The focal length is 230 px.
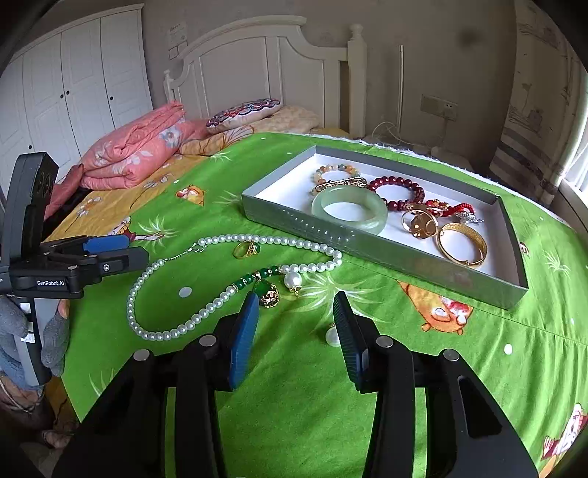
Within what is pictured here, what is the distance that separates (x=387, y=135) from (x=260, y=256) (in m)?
0.939

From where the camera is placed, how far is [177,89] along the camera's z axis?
1274 mm

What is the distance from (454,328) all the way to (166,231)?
0.308 m

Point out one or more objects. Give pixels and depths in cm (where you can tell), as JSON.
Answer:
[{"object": "white headboard", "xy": [265, 66], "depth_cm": 93.1}, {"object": "dark red bead bracelet", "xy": [397, 191]}, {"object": "jade bangle", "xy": [349, 208]}, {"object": "gold ring", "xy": [246, 250]}, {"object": "pearl necklace", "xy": [176, 327]}, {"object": "gold bangle", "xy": [461, 243]}]

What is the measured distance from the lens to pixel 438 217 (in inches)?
8.82

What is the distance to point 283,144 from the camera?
0.422 m

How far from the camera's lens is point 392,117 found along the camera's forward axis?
2.824ft

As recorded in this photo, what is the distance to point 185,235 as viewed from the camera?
0.232 metres

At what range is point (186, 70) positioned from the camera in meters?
1.119

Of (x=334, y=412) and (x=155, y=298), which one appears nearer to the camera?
(x=334, y=412)

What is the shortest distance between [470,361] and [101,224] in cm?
96.4

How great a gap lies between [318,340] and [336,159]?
0.265 meters

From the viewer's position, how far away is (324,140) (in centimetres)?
43.2

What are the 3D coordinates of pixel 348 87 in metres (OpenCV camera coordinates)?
(0.244, -0.718, 0.846)

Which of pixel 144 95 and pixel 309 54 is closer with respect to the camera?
pixel 309 54

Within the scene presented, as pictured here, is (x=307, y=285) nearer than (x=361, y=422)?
No

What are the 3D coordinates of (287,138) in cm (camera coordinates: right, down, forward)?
(-1.6, -22.4, 45.0)

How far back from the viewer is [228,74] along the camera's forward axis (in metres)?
1.048
